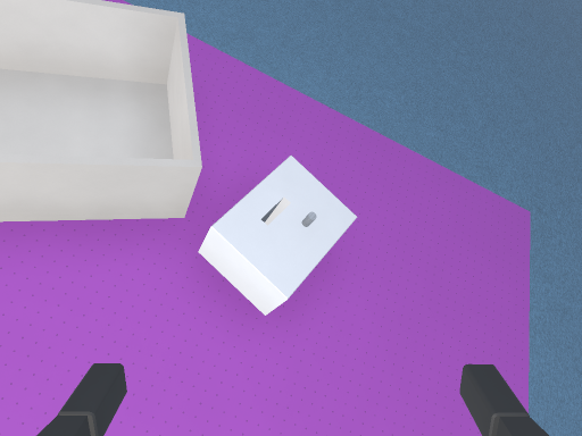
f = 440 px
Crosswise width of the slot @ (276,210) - 6 mm
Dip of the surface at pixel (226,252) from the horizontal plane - 90 degrees
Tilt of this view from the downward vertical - 32 degrees
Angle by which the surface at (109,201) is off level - 90 degrees
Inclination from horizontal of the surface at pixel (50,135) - 0 degrees
